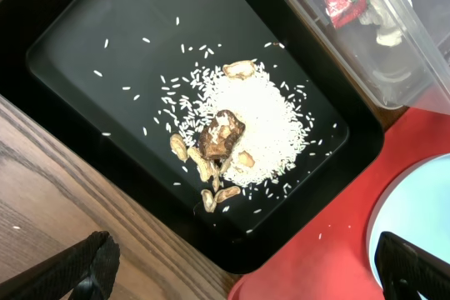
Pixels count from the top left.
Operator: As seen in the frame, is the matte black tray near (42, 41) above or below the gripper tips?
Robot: above
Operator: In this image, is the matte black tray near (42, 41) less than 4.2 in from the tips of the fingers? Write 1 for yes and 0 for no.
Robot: 0
